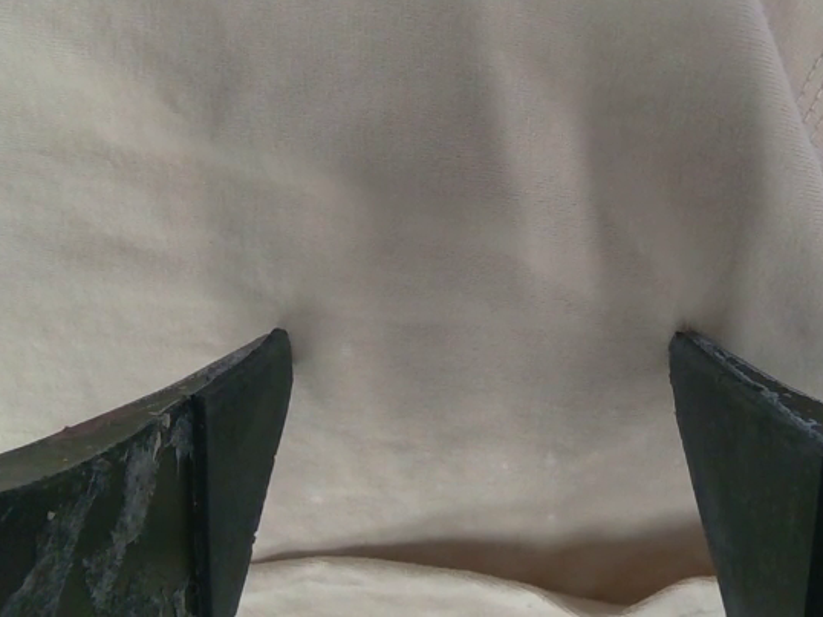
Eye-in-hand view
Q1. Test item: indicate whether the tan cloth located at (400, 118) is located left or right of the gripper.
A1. Left

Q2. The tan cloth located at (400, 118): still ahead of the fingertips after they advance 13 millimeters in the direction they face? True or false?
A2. True

